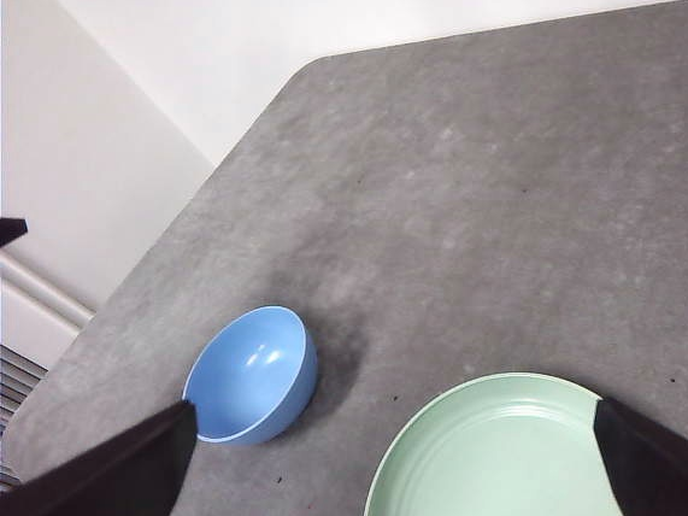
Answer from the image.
Question: Depth reading at the bowl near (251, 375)?
Answer: Approximately 541 mm.

Question: which way to nudge the arm for the bowl, left or right
Answer: Left.

